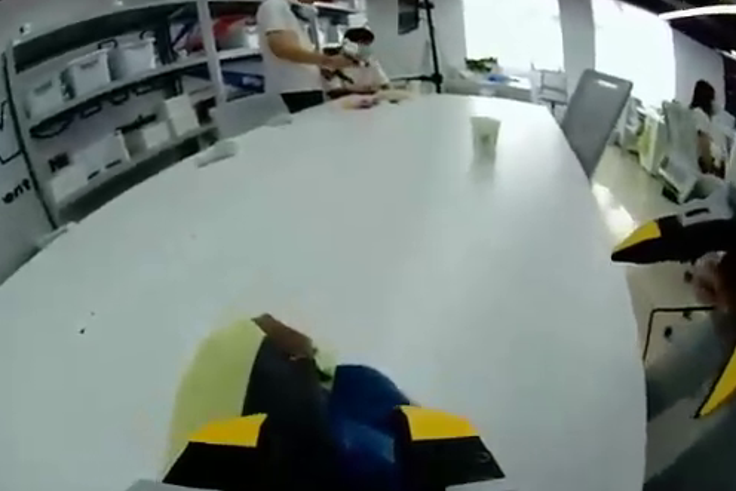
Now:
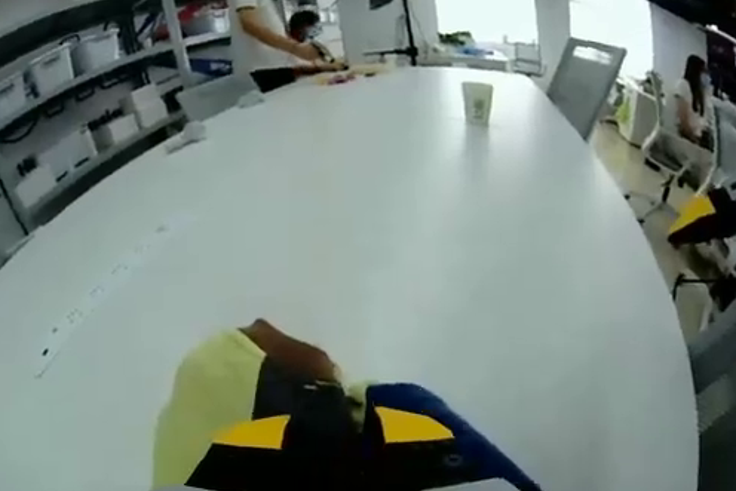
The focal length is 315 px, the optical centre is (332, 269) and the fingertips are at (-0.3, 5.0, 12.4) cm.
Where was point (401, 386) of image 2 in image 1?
[359, 367]
